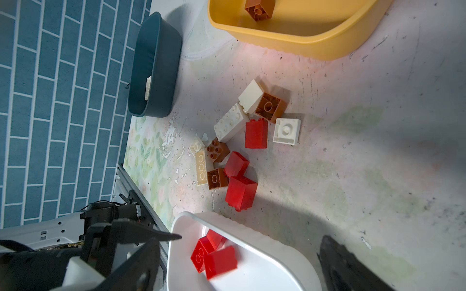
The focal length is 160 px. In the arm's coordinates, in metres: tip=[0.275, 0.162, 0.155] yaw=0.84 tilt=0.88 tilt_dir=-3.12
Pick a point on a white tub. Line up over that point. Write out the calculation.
White tub: pixel (277, 261)
Spot straight below the gripper: (310, 207)
Gap right in the picture ~ -0.015 m
Gap up in the picture ~ -0.043 m
Picture right, in the arm's axes = (cos(yaw), sin(yaw)) = (cos(0.84), sin(0.84)) = (0.667, 0.745)
Picture up, in the arm's axes = (-sin(yaw), cos(yaw)) = (-0.745, 0.667)
Move = gap right * picture right + gap up * picture up = -0.015 * (0.667, 0.745) + (-0.043) * (-0.745, 0.667) = (0.022, -0.040) m
Target = tip + move = (0.275, 0.162) + (0.022, -0.040) = (0.297, 0.122) m
Length of the move = sqrt(0.022**2 + (-0.040)**2) = 0.046 m
Already lined up (within 0.02 m)? 0.046 >= 0.02, so no
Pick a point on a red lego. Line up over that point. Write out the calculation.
Red lego: pixel (241, 186)
Spot straight below the gripper: (310, 207)
Gap right in the picture ~ -0.085 m
Gap up in the picture ~ 0.021 m
Picture right, in the arm's axes = (cos(yaw), sin(yaw)) = (cos(0.84), sin(0.84)) = (0.667, 0.745)
Picture up, in the arm's axes = (-sin(yaw), cos(yaw)) = (-0.745, 0.667)
Move = gap right * picture right + gap up * picture up = -0.085 * (0.667, 0.745) + 0.021 * (-0.745, 0.667) = (-0.072, -0.049) m
Target = tip + move = (0.275, 0.162) + (-0.072, -0.049) = (0.203, 0.113) m
Length of the move = sqrt((-0.072)**2 + (-0.049)**2) = 0.087 m
Already lined up (within 0.02 m)? 0.087 >= 0.02, so no
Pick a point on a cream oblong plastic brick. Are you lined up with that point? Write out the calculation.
Cream oblong plastic brick: pixel (233, 120)
Spot straight below the gripper: (310, 207)
Gap right in the picture ~ -0.111 m
Gap up in the picture ~ 0.122 m
Picture right, in the arm's axes = (cos(yaw), sin(yaw)) = (cos(0.84), sin(0.84)) = (0.667, 0.745)
Picture up, in the arm's axes = (-sin(yaw), cos(yaw)) = (-0.745, 0.667)
Move = gap right * picture right + gap up * picture up = -0.111 * (0.667, 0.745) + 0.122 * (-0.745, 0.667) = (-0.165, -0.001) m
Target = tip + move = (0.275, 0.162) + (-0.165, -0.001) = (0.110, 0.161) m
Length of the move = sqrt((-0.165)**2 + (-0.001)**2) = 0.165 m
Lined up (within 0.02 m)? 0.165 >= 0.02, so no
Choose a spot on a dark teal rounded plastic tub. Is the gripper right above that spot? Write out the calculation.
Dark teal rounded plastic tub: pixel (157, 51)
Spot straight below the gripper: (310, 207)
Gap right in the picture ~ -0.301 m
Gap up in the picture ~ 0.305 m
Picture right, in the arm's axes = (cos(yaw), sin(yaw)) = (cos(0.84), sin(0.84)) = (0.667, 0.745)
Picture up, in the arm's axes = (-sin(yaw), cos(yaw)) = (-0.745, 0.667)
Move = gap right * picture right + gap up * picture up = -0.301 * (0.667, 0.745) + 0.305 * (-0.745, 0.667) = (-0.428, -0.021) m
Target = tip + move = (0.275, 0.162) + (-0.428, -0.021) = (-0.153, 0.141) m
Length of the move = sqrt((-0.428)**2 + (-0.021)**2) = 0.429 m
Lined up (within 0.02 m)? 0.429 >= 0.02, so no
